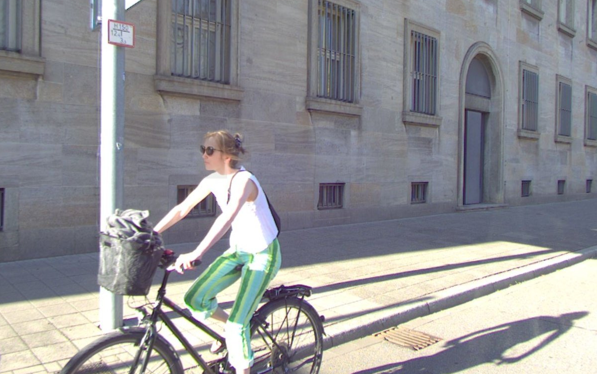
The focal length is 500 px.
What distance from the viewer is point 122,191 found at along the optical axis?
4.14 meters

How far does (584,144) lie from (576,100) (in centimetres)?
195

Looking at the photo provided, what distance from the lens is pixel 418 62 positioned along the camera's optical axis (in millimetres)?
12395

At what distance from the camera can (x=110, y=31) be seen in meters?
3.97

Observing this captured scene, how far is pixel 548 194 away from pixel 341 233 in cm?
1250

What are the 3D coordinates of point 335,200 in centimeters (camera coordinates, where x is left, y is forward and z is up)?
(-78, 1082, -27)

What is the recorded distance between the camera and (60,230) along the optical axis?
6486 millimetres

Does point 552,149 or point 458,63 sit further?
point 552,149

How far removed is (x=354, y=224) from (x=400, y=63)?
4.08 meters

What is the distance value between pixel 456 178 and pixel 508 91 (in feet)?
13.3

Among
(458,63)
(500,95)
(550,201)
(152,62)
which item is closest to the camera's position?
(152,62)

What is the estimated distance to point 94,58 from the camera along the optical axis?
6725mm

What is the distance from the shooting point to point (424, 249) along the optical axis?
8205 millimetres

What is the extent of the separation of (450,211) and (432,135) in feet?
6.67

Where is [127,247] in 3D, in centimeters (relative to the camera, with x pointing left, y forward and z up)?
(252, 713, -85)

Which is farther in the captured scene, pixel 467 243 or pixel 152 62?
pixel 467 243

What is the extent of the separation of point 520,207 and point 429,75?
5510mm

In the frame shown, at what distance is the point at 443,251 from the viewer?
27.1 feet

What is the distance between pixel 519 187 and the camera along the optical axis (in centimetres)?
1698

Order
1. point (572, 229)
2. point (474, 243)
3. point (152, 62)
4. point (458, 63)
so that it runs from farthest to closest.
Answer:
point (458, 63), point (572, 229), point (474, 243), point (152, 62)

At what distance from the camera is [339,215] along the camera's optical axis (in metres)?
10.6

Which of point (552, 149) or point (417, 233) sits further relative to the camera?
point (552, 149)

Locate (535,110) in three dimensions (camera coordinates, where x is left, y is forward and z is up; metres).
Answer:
(-8.10, 17.73, 2.54)
